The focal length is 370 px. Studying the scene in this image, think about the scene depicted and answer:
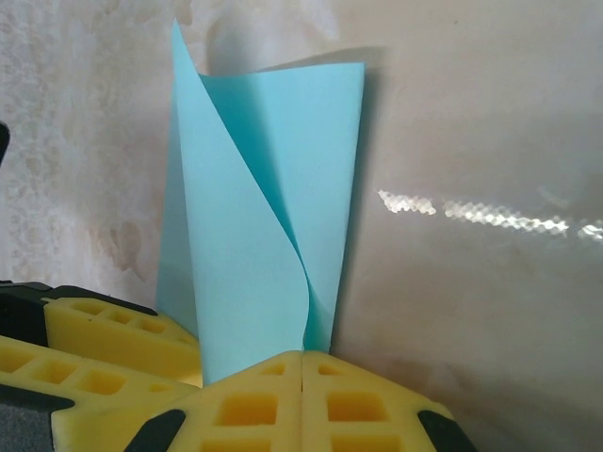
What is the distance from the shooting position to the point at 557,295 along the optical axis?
2.37 inches

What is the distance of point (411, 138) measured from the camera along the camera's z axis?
0.08 metres

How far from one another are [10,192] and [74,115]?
24.4cm

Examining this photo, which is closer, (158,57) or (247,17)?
(247,17)

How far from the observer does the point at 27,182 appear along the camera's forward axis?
337 millimetres

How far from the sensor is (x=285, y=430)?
57 millimetres

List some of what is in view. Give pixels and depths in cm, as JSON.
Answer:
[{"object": "paper plane", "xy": [253, 244], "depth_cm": 9.9}]

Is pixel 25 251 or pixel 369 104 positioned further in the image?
pixel 25 251

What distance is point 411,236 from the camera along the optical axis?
0.254 feet

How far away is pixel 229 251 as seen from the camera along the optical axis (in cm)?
10.3

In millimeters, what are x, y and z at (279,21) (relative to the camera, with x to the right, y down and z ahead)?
(-6, -57, 100)

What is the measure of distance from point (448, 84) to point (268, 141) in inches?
1.84

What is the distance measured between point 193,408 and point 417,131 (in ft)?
0.22

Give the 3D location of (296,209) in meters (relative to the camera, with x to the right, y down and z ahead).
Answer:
(-0.001, -0.005, 0.094)

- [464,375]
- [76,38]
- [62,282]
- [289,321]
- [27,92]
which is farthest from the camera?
[27,92]

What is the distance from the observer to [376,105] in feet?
0.27

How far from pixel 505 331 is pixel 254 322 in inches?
2.43

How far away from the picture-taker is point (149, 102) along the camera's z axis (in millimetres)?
157
